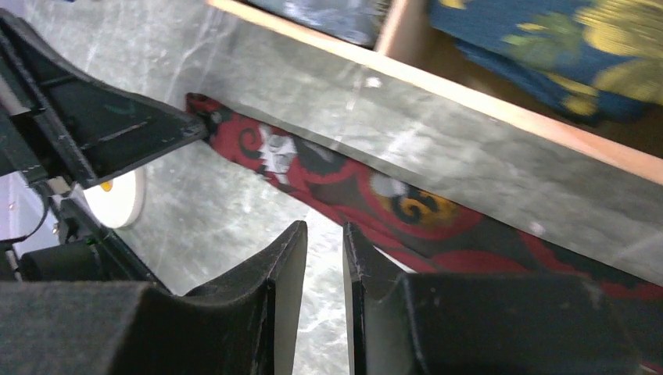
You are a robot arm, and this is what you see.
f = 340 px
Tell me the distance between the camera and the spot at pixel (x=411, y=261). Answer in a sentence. From the viewpoint of this photo, the spot at pixel (x=411, y=261) is 18.9 cm away.
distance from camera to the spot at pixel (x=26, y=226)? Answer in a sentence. The distance from the camera to the spot at pixel (x=26, y=226) comes out to 53.1 cm.
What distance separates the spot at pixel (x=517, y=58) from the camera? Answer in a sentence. The spot at pixel (x=517, y=58) is at a depth of 10.3 cm.
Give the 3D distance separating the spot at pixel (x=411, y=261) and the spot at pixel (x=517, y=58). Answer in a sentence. The direct distance between the spot at pixel (x=411, y=261) and the spot at pixel (x=517, y=58) works out to 11.9 cm.
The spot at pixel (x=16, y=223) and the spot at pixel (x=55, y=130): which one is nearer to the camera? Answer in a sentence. The nearer to the camera, of the spot at pixel (x=16, y=223) and the spot at pixel (x=55, y=130), is the spot at pixel (x=55, y=130).
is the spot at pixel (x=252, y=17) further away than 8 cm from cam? Yes
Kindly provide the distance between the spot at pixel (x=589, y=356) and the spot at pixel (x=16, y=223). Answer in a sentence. The distance of the spot at pixel (x=589, y=356) from the spot at pixel (x=16, y=223) is about 76.7 cm.
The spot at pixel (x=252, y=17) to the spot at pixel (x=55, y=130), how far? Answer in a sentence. Taking depth into account, the spot at pixel (x=252, y=17) and the spot at pixel (x=55, y=130) are 13.3 cm apart.
